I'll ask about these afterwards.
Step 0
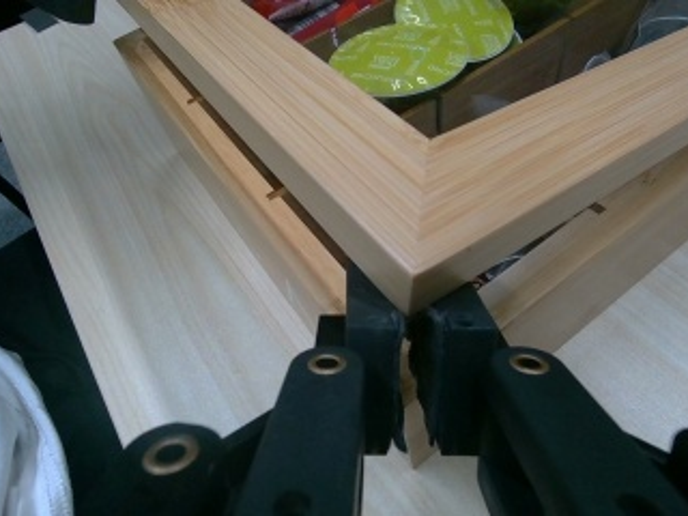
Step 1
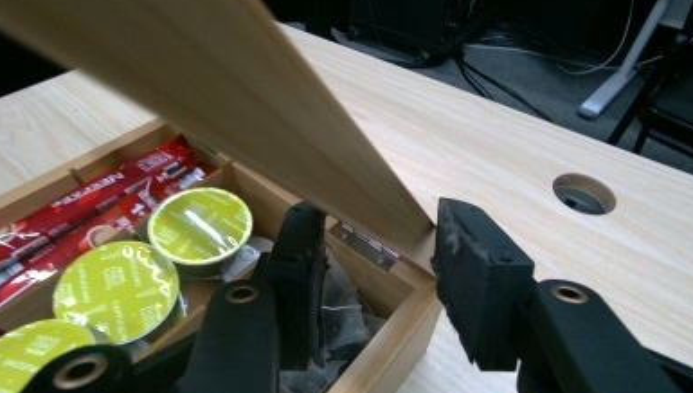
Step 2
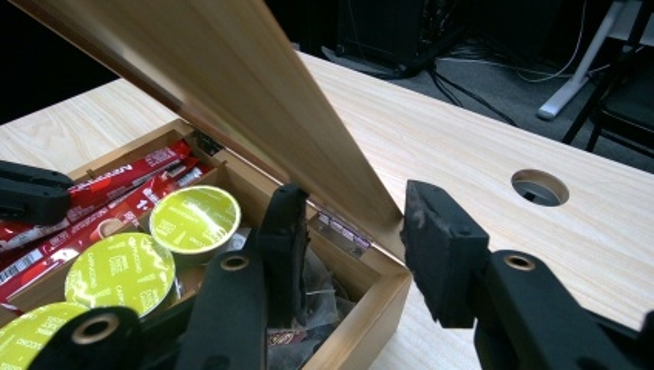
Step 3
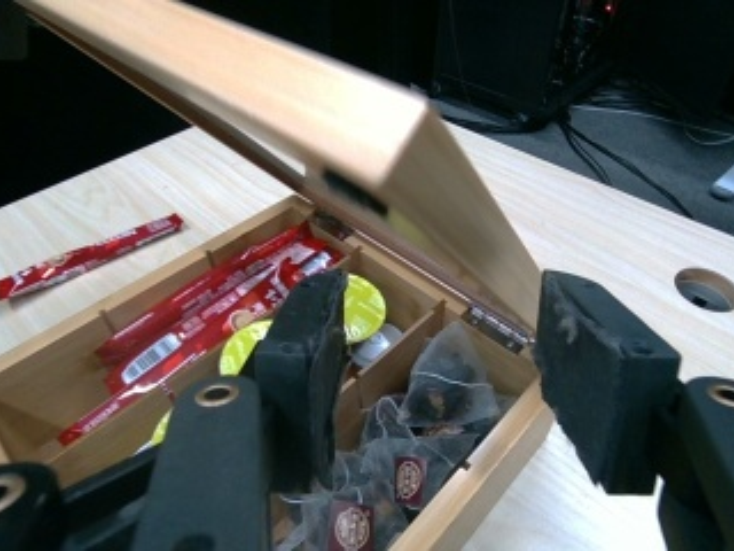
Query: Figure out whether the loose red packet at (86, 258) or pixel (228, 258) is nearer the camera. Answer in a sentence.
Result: Of pixel (228, 258) and the loose red packet at (86, 258), nearest the camera position is pixel (228, 258).
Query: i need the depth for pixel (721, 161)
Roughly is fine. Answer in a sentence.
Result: The distance from the camera to pixel (721, 161) comes out to 166 centimetres.
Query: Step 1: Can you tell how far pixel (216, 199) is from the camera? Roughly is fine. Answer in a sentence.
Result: From the lens, pixel (216, 199) is about 22 centimetres away.
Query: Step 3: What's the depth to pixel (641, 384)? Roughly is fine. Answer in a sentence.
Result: Pixel (641, 384) is at a depth of 7 centimetres.
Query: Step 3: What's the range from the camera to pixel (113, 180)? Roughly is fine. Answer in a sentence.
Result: The image puts pixel (113, 180) at a depth of 53 centimetres.
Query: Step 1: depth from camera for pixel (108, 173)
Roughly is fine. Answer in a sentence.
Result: The depth of pixel (108, 173) is 23 centimetres.
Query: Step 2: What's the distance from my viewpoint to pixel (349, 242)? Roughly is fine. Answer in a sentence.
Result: From where the picture was taken, pixel (349, 242) is about 19 centimetres away.
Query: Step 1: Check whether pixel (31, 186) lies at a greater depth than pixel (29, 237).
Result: Yep.
